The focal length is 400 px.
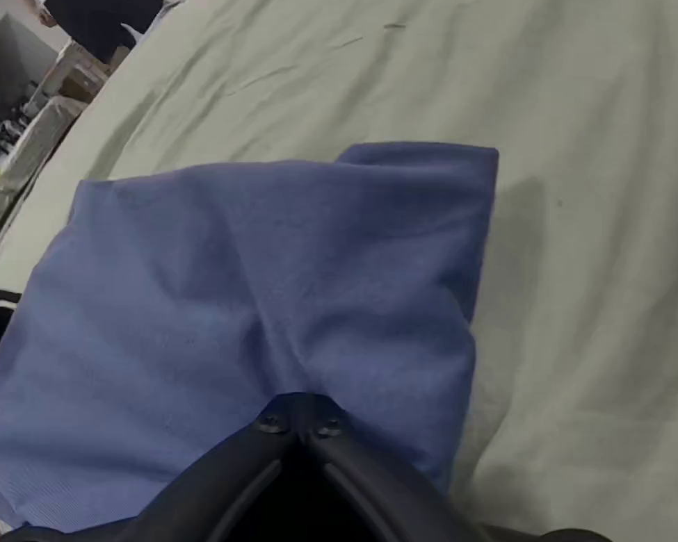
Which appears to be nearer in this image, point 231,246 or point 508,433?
point 508,433

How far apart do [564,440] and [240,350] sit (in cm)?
8.9

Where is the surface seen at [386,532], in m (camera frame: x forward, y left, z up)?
(0.063, -0.010, -0.048)

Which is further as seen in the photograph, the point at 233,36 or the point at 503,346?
the point at 233,36

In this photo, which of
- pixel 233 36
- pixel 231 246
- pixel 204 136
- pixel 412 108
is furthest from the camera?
pixel 233 36

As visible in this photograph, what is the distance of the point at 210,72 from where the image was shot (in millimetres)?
326

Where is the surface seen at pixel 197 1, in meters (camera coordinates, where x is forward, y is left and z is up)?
(0.726, 0.316, 0.618)

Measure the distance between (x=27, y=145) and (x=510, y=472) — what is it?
1968mm

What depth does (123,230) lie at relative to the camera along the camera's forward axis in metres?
0.141

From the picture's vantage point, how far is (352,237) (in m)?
0.106

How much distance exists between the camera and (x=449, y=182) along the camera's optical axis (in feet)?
0.333

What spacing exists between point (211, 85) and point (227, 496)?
32.1 centimetres

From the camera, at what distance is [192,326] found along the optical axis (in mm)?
119

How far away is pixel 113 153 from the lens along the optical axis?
37.9 centimetres

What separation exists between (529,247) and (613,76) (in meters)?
0.073

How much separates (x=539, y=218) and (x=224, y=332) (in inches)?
3.81

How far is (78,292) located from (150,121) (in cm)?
28.3

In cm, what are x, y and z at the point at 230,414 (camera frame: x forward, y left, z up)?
(11.2, 3.2, -4.4)

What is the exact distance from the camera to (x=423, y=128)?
5.60 inches

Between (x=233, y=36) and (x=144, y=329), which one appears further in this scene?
(x=233, y=36)

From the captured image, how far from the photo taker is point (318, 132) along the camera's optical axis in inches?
7.00

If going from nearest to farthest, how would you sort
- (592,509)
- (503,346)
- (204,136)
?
(592,509)
(503,346)
(204,136)

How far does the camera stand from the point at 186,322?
12.0cm
